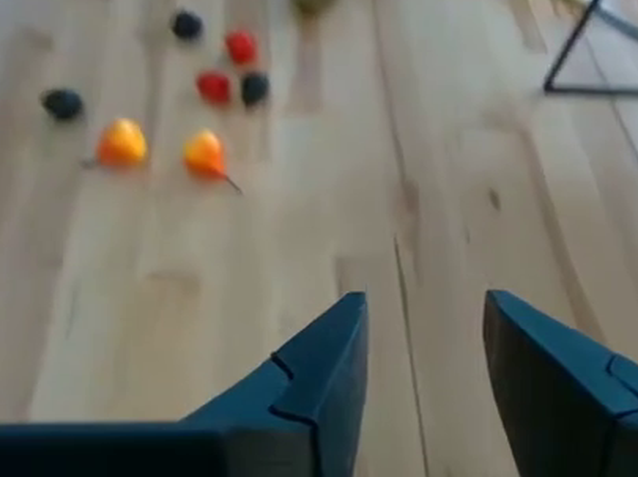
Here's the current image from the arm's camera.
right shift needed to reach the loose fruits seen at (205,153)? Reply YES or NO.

NO

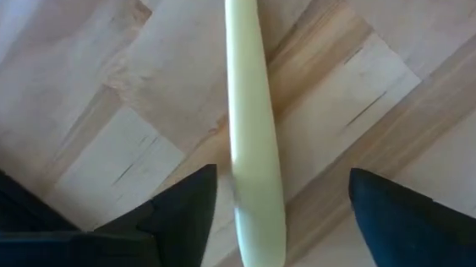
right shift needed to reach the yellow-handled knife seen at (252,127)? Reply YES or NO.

NO

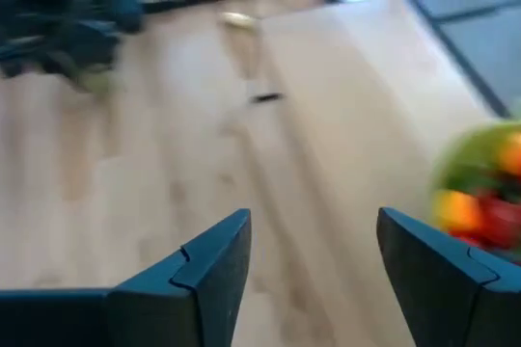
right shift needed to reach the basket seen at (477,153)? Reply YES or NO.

YES

